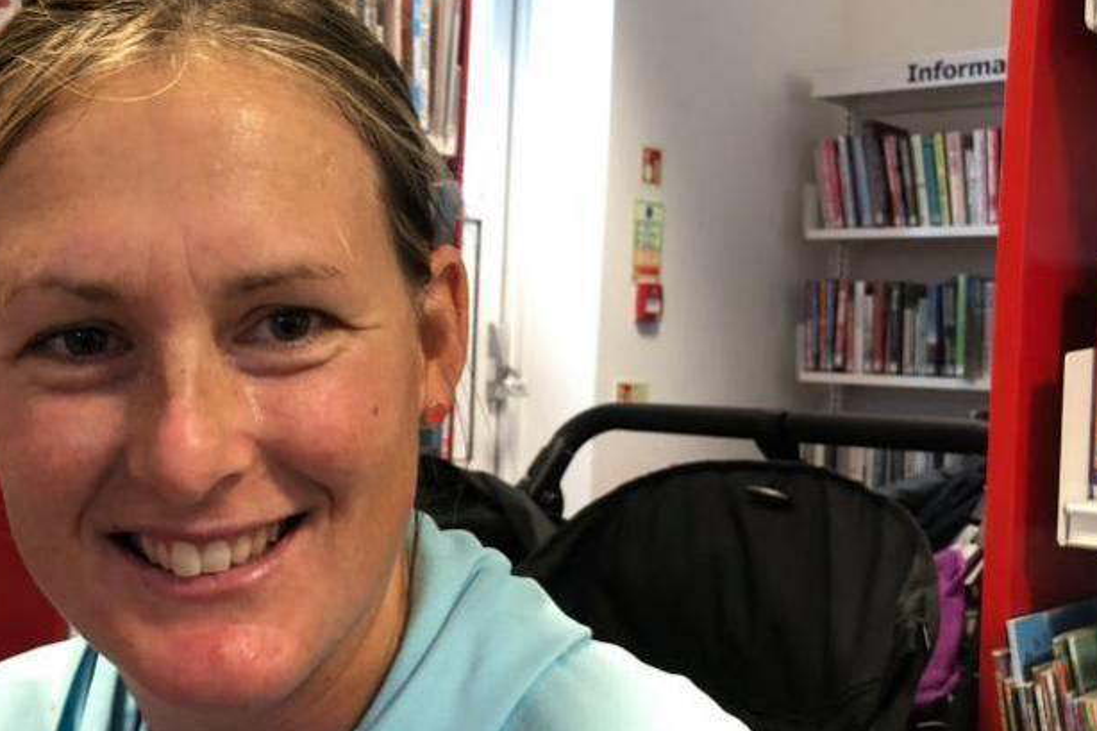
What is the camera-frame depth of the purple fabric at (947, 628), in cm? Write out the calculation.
Edge pixels: (954, 547), (933, 705)
Physical span parallel to the image plane: about 22.0 cm
Apparent span = sqrt((954 - 933)^2 + (705 - 547)^2) = 159 px
Focal length: about 1340 px
Distance from the camera = focal length * physical span / apparent span = 1340 * 22.0 / 159 = 185.4 cm
